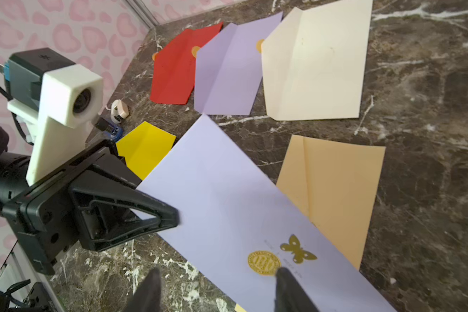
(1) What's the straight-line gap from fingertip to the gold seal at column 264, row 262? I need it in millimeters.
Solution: The fingertips are 99 mm from the gold seal at column 264, row 262.
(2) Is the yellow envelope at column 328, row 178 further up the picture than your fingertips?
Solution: Yes.
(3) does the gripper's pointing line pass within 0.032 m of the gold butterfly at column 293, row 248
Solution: No
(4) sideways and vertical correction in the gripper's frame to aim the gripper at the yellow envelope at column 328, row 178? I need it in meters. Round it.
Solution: Aligning the claw with the yellow envelope at column 328, row 178 in the gripper's own frame takes 0.13 m to the right and 0.07 m down.
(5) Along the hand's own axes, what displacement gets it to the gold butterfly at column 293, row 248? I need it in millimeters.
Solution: Using the gripper's own axes, the move from the fingertips to the gold butterfly at column 293, row 248 is 54 mm to the right, 48 mm down and 59 mm forward.
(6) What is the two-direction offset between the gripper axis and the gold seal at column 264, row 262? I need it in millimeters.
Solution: The alignment correction needed for the gold seal at column 264, row 262 in the gripper's own frame is 36 mm to the right and 68 mm down.
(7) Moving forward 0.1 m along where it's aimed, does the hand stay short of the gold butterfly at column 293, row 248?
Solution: No
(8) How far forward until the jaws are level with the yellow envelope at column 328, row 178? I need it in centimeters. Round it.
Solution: Approx. 18 cm.
